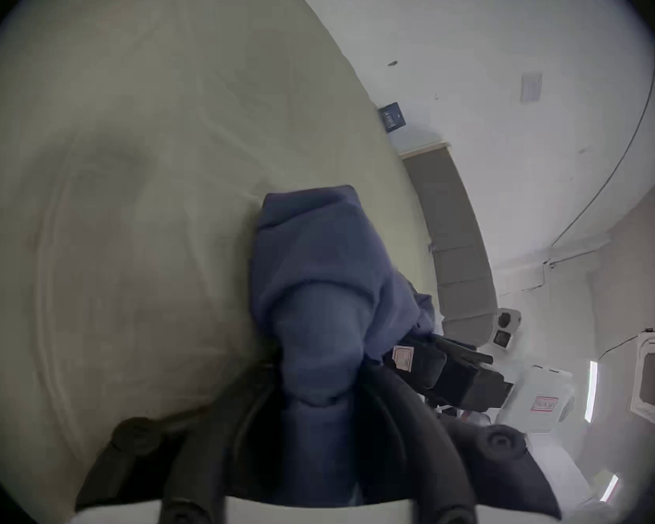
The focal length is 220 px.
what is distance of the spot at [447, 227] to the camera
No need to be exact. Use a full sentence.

From the lens, the spot at [447, 227] is about 97 centimetres away.

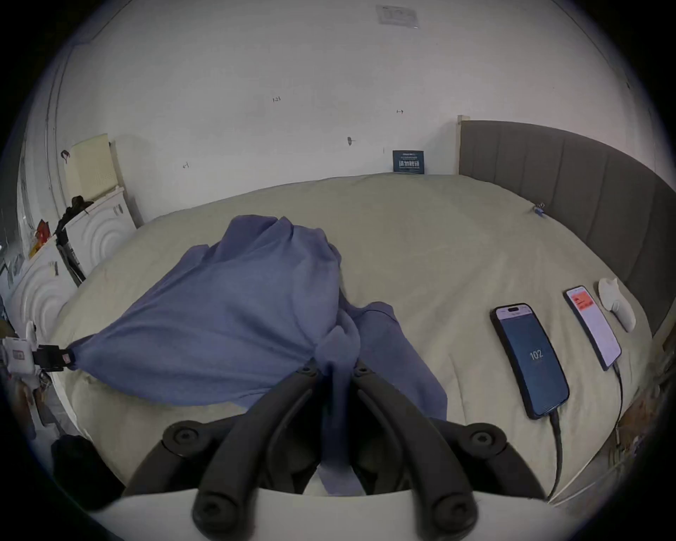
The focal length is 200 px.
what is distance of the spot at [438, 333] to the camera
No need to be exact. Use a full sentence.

From the lens, the spot at [438, 333] is about 19 centimetres away.

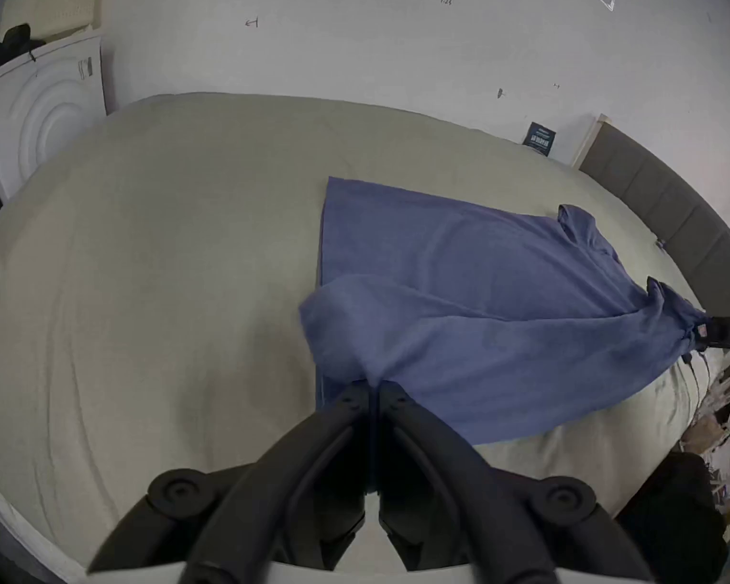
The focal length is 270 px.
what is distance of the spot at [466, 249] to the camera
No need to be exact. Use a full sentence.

From the lens, the spot at [466, 249] is about 30 centimetres away.

